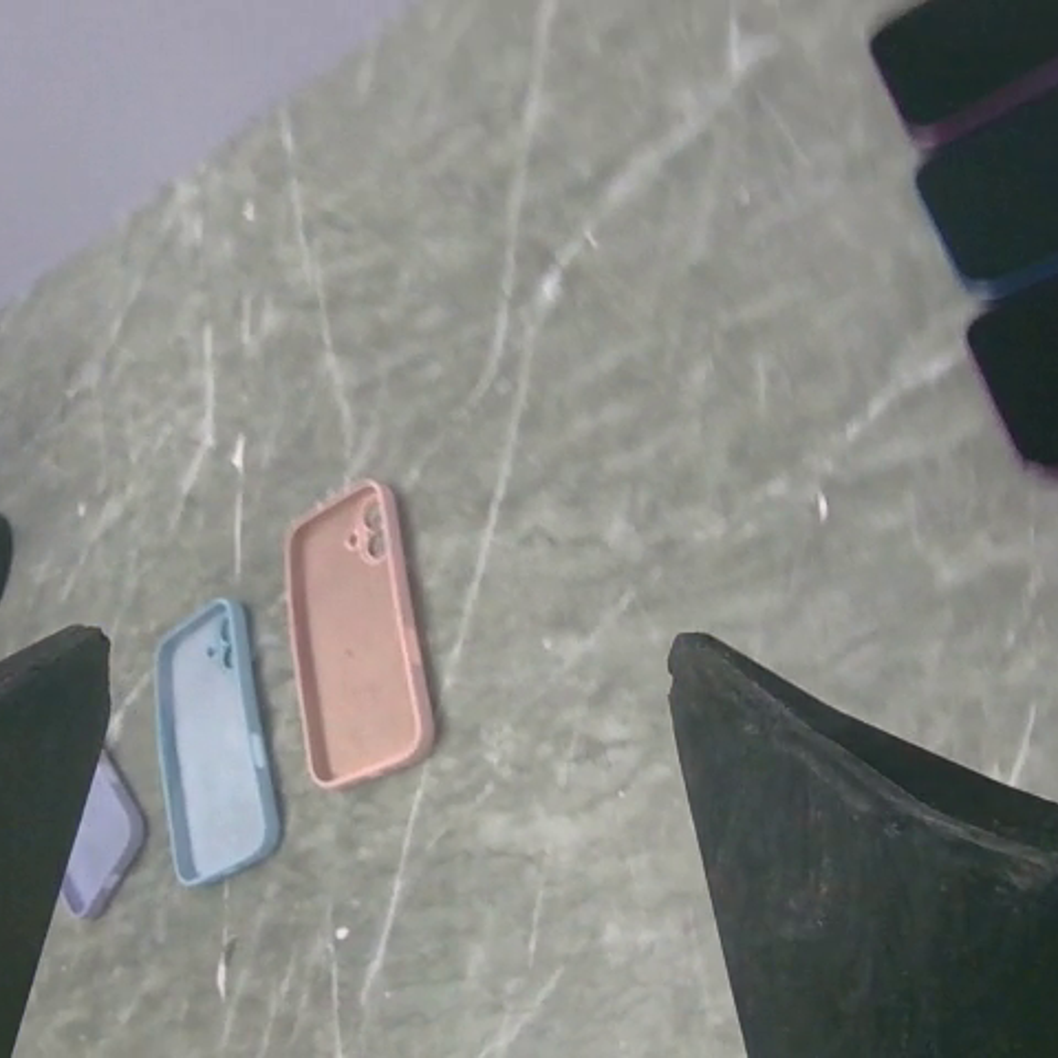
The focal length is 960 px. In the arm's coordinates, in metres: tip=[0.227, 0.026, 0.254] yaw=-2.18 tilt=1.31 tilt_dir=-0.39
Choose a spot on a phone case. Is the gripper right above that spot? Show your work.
Phone case: pixel (362, 688)
Where the gripper would land: (866, 779)
Offset right in the image ~ -0.235 m
Offset up in the image ~ 0.061 m
Image right, in the arm's axes = (cos(yaw), sin(yaw)) = (cos(-2.18), sin(-2.18)) = (-0.572, -0.820)
Image up, in the arm's axes = (-sin(yaw), cos(yaw)) = (0.820, -0.572)
Move = offset right * image right + offset up * image up = -0.235 * (-0.572, -0.820) + 0.061 * (0.820, -0.572) = (0.184, 0.158) m
Target = tip + move = (0.227, 0.026) + (0.184, 0.158) = (0.411, 0.184) m
Distance to move = sqrt(0.184**2 + 0.158**2) = 0.243 m
Lined up (within 0.02 m)? 0.243 >= 0.02, so no
